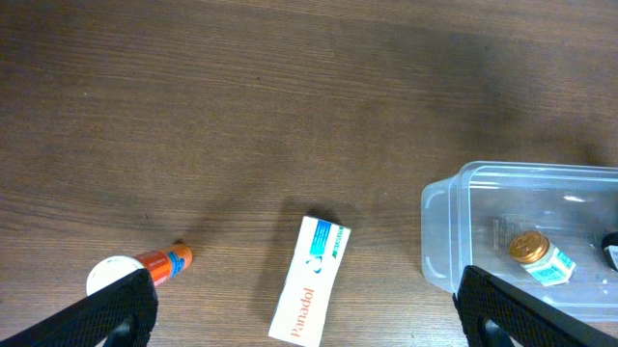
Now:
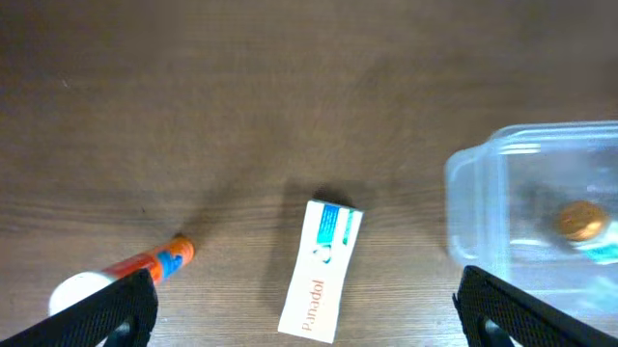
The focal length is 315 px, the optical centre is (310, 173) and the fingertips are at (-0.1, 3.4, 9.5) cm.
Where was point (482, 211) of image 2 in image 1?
[450, 236]
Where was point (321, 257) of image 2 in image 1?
[312, 267]
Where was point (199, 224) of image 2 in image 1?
[200, 232]
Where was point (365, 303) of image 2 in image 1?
[348, 314]
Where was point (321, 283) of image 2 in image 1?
[311, 291]
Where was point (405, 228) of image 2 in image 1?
[385, 248]
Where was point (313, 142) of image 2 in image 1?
[309, 166]
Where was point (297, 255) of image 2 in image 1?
[290, 267]
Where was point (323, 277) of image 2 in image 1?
[314, 286]
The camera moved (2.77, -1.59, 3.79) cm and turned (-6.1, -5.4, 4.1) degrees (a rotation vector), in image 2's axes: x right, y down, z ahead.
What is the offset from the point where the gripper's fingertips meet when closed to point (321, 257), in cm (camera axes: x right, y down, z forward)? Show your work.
In image 1: (312, 267)
Lens distortion: small
Corrected for the turn = (312, 267) rotated by (6.1, 5.4, -4.1) degrees = (347, 230)
Disparity in y = 230 − 257 = -27 px
Pixels from centre = 230 − 173 = 57 px
Depth = (focal length × move down − pixels from centre × move ahead) / disparity = (315 × (-1.59) − 57 × 3.79) / (-27) = (-500.85 − 216.03) / (-27) = -716.88 / (-27) = 26.6 cm
Right of the camera = (x − centre x) × depth / focal length = (321 − 310) × 26.6 / 315 = 0.9 cm
Down from the camera = (y − centre y) × depth / focal length = (257 − 173) × 26.6 / 315 = 7.1 cm
Offset = (right, down, depth) − fingertips = (0.9, 7.1, 26.6) − (-0.1, 3.4, 9.5) = (1.0, 3.7, 17.1) cm
Would closing now pinch that exact spot? no
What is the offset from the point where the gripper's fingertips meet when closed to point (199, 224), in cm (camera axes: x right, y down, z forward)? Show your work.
In image 1: (200, 232)
Lens distortion: small
Corrected for the turn = (200, 232) rotated by (6.1, 5.4, -4.1) degrees = (237, 203)
Disparity in x = 237 − 199 = 38 px
Pixels from centre = 237 − 310 = -73 px
Depth = (focal length × move right − pixels from centre × move ahead) / disparity = (315 × 2.77 − (-73) × 3.79) / 38 = (872.55 − (-276.67)) / 38 = 1149.22 / 38 = 30.2 cm
Right of the camera = (x − centre x) × depth / focal length = (199 − 310) × 30.2 / 315 = -10.6 cm
Down from the camera = (y − centre y) × depth / focal length = (224 − 173) × 30.2 / 315 = 4.9 cm
Offset = (right, down, depth) − fingertips = (-10.6, 4.9, 30.2) − (-0.1, 3.4, 9.5) = (-10.5, 1.5, 20.7) cm
Would closing now pinch that exact spot? no
